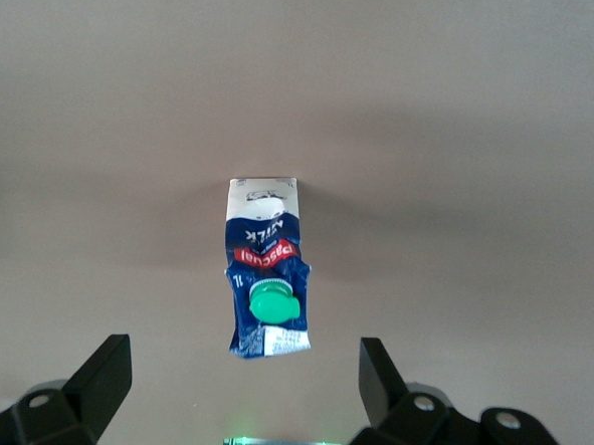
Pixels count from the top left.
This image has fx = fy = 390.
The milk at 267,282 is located 11.0 cm from the end effector's fingertips.
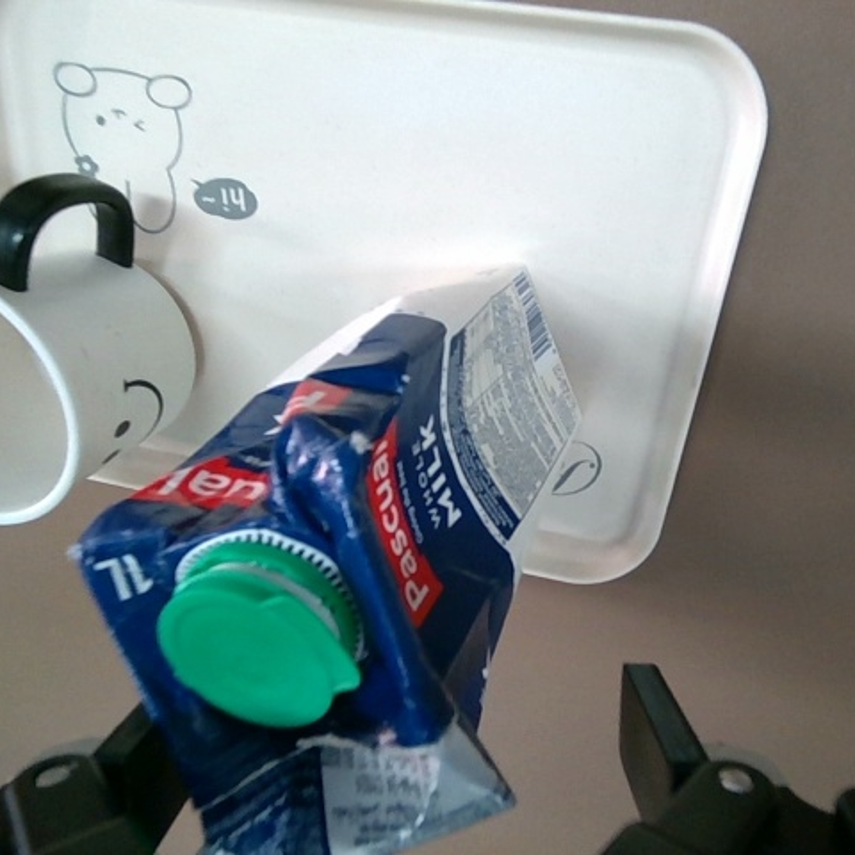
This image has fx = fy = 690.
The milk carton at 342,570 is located 6.7 cm from the end effector's fingertips.
